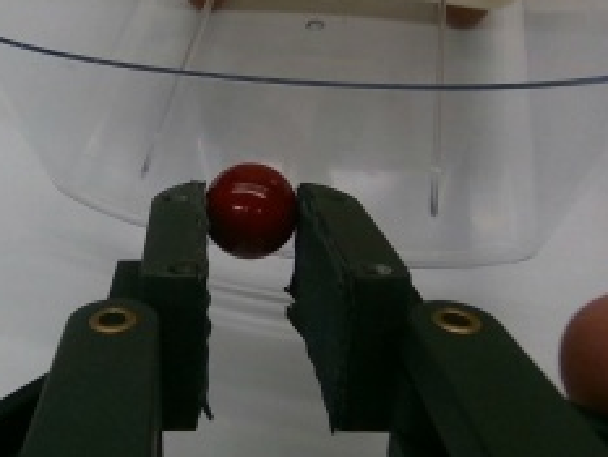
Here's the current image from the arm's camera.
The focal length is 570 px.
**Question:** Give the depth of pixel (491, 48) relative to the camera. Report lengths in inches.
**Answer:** 7.9 inches

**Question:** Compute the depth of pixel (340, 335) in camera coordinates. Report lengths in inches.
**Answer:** 3.0 inches

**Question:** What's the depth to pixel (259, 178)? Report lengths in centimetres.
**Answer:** 9.6 centimetres

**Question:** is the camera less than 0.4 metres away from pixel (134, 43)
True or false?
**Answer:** true

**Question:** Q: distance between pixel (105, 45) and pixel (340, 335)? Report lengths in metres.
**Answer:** 0.168 metres

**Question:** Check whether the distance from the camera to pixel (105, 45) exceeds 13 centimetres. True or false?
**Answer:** true

